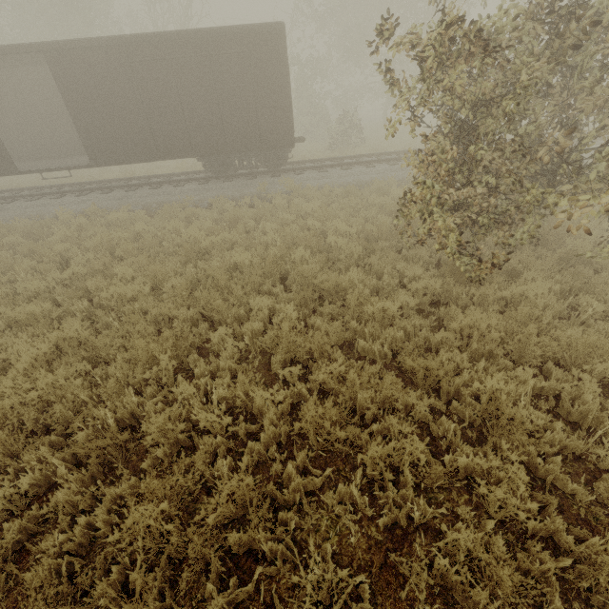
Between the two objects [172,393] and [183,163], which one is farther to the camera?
[183,163]

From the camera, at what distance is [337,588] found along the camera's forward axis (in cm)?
268

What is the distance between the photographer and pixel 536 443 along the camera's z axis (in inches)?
130

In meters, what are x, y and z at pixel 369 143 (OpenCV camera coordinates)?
(4.41, -10.90, 20.58)

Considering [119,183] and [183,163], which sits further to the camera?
[183,163]

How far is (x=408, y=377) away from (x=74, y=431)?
4513 mm

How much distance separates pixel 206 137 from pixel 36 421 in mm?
10941

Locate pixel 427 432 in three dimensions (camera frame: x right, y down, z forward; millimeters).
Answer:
(1541, 1601, 3809)

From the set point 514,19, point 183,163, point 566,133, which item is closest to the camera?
point 514,19

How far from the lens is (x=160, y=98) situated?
427 inches

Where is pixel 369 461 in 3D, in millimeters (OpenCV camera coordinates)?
(687, 1650, 3209)

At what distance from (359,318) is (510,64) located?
435cm

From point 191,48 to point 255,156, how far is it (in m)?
3.89

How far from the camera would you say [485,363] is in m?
4.43

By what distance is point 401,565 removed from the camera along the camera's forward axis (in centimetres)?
278

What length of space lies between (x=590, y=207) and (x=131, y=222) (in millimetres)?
12405

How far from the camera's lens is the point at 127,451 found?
154 inches

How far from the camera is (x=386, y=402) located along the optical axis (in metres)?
4.03

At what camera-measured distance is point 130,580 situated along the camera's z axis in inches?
106

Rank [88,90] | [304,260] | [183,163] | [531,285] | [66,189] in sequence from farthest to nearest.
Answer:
[183,163]
[66,189]
[88,90]
[304,260]
[531,285]

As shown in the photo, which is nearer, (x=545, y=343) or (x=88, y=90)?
(x=545, y=343)

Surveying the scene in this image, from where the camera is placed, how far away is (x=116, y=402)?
4.09 meters

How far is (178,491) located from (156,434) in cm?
71
